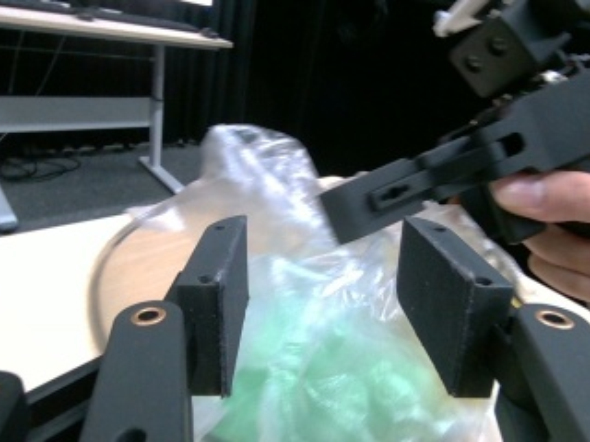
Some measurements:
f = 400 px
Compute the depth of pixel (72,159) in camera coordinates. Measure in feet. Return JSON. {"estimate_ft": 7.0}
Compute the depth of pixel (568,137) in camera coordinates. Measure in feet. Return JSON. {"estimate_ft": 0.5}
Compute the depth of pixel (188,72) in camera coordinates. Measure in feet. Return JSON. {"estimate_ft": 7.8}
Compute the depth of pixel (13,247) in camera coordinates. Measure in feet. Return JSON. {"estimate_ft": 1.3}
Compute the depth of pixel (76,159) in camera coordinates. Measure in feet. Return JSON. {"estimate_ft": 7.0}
